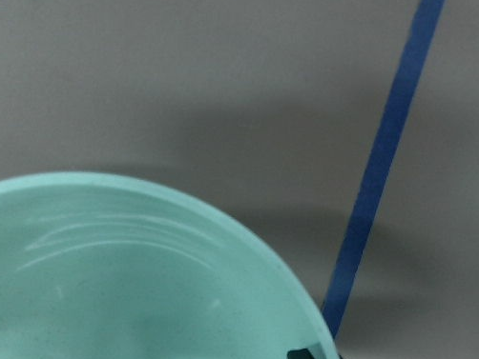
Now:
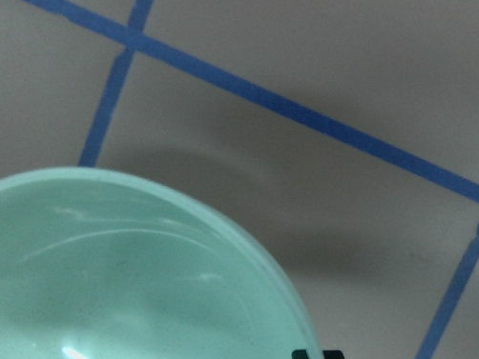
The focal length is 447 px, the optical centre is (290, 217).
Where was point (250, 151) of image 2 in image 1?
out of view
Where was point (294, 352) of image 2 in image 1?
on the gripper
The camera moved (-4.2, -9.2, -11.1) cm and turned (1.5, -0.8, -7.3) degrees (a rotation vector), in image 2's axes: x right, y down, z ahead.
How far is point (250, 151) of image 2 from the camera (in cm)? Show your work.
Match in image 1: out of view, so can't triangulate
Depth by eye ~ 25.9 cm
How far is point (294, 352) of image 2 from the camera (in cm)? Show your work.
Match in image 1: it moves with the camera, so can't triangulate
Depth by eye ~ 14.4 cm
